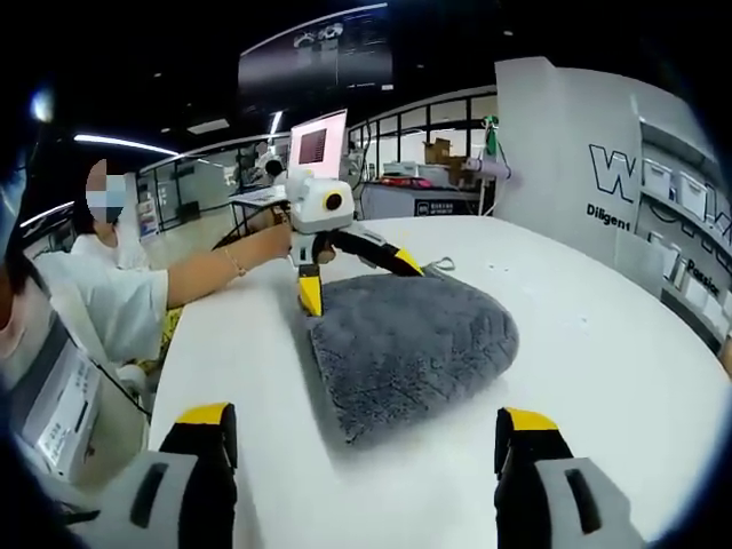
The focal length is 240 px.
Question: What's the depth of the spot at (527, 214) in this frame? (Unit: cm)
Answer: roughly 201.2 cm

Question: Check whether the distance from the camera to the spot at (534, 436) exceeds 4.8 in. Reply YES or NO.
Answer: NO

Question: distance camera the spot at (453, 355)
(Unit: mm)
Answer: roughly 171 mm

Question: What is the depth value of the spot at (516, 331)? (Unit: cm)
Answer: roughly 18.8 cm

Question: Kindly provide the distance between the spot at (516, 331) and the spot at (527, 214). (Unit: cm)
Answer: roughly 254.6 cm

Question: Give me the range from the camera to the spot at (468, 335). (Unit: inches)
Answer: roughly 7.1 in

